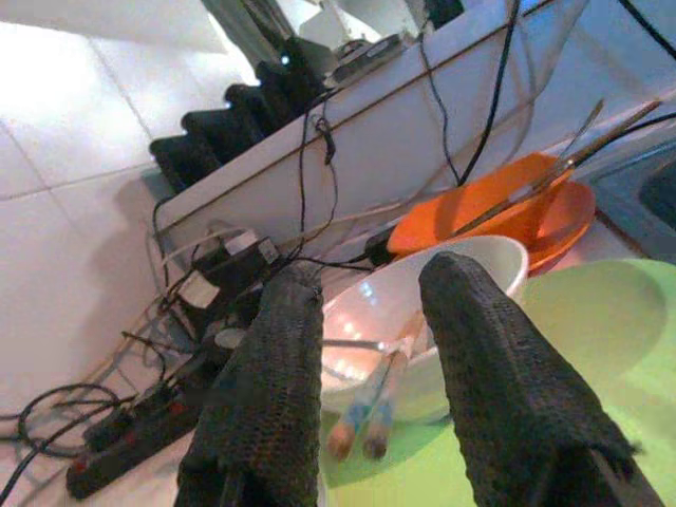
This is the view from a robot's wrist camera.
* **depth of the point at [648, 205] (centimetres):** 38.1
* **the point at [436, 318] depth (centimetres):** 8.9
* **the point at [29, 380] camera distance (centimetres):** 53.0
